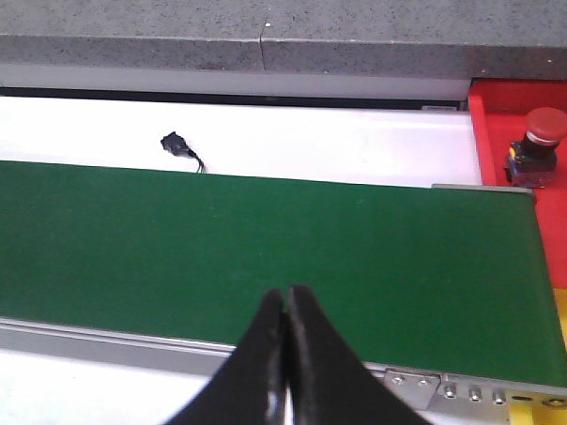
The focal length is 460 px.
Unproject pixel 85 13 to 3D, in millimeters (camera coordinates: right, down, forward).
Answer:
(-228, -230, 531)

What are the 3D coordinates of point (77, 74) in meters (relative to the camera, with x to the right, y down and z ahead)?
(-0.252, -0.169, 0.565)

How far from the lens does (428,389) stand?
29.5 centimetres

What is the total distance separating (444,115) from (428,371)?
1.054 feet

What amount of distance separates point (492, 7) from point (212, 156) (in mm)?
330

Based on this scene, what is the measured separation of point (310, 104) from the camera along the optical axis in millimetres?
550

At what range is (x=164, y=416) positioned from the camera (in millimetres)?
347

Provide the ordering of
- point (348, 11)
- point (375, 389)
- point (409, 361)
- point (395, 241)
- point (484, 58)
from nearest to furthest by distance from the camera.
point (375, 389), point (409, 361), point (395, 241), point (484, 58), point (348, 11)

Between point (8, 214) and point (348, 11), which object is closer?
point (8, 214)

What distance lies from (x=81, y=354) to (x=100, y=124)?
296 mm

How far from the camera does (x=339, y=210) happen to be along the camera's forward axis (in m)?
0.36

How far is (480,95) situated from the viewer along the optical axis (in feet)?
1.59

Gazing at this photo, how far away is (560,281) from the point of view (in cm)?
34.6

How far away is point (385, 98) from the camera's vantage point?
529mm

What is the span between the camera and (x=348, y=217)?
1.171 feet

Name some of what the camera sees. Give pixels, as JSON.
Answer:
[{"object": "red tray", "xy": [548, 237]}]

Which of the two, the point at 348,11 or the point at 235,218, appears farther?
the point at 348,11

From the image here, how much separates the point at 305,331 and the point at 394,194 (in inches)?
11.40
